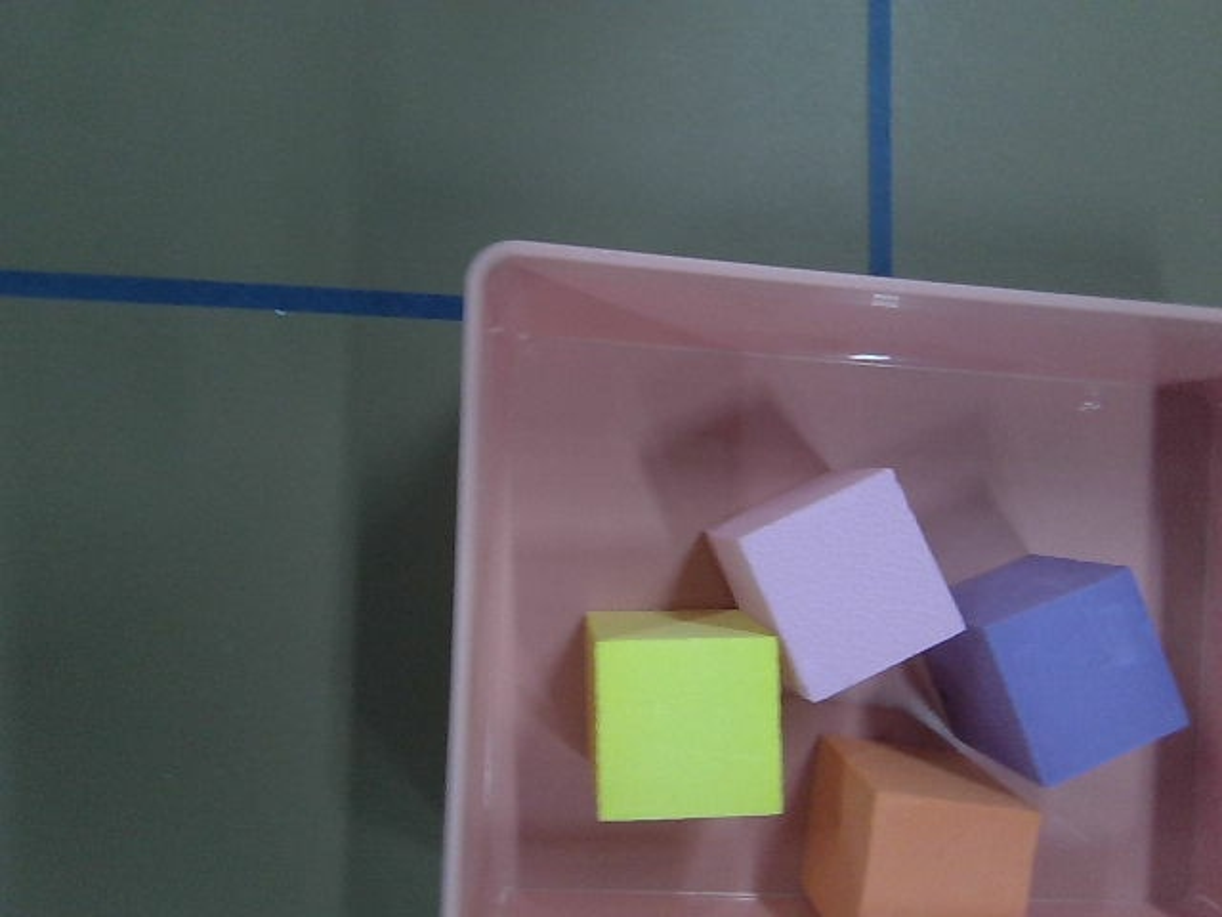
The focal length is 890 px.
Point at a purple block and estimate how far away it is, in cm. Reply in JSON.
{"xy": [1054, 682], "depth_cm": 31.6}
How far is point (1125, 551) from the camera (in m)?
0.384
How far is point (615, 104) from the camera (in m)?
0.375
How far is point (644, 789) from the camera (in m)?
0.294
